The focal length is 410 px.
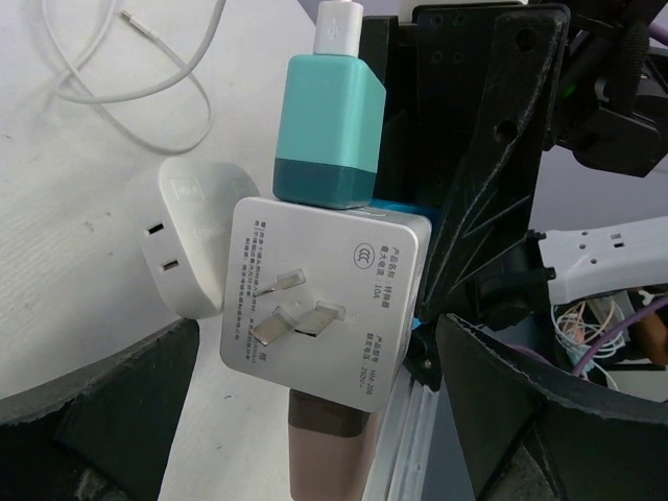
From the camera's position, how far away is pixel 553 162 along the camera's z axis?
641 mm

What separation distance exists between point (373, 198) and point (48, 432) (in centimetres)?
14.6

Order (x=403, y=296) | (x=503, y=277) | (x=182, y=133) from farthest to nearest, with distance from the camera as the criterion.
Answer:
1. (x=503, y=277)
2. (x=182, y=133)
3. (x=403, y=296)

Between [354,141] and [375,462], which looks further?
[375,462]

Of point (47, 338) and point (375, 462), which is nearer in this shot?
point (47, 338)

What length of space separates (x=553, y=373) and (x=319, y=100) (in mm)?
95

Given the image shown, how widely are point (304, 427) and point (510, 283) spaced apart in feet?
1.050

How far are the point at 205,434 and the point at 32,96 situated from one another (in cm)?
23.7

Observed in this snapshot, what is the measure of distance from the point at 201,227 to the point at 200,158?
220mm

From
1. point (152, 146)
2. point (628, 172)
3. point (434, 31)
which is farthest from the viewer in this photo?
point (152, 146)

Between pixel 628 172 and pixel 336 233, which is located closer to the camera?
pixel 336 233

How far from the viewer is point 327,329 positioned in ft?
0.408

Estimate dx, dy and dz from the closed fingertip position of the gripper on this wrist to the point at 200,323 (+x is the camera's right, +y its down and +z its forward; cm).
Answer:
(-8.8, 2.3, 13.2)

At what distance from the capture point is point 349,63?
11.7 centimetres

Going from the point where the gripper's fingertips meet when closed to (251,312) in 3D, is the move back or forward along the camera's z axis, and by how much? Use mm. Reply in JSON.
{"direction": "back", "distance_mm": 19}

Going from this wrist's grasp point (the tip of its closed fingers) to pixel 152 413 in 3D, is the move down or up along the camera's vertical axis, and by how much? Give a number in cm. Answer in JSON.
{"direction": "down", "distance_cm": 1.9}

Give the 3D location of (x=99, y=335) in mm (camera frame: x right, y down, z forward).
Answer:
(-138, 47, 231)

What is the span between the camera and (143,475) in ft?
0.338

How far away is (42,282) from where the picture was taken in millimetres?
220

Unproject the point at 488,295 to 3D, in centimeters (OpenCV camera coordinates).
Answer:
(15.2, 4.3, 41.5)

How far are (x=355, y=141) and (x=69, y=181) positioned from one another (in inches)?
8.43

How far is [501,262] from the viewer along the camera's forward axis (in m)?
0.415

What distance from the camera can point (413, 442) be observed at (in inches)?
15.65

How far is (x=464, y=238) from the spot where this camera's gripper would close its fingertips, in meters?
0.069

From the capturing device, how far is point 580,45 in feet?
0.711

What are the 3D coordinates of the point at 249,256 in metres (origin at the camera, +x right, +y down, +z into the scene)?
(-0.028, 0.001, 0.127)

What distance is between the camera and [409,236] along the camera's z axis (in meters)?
0.113
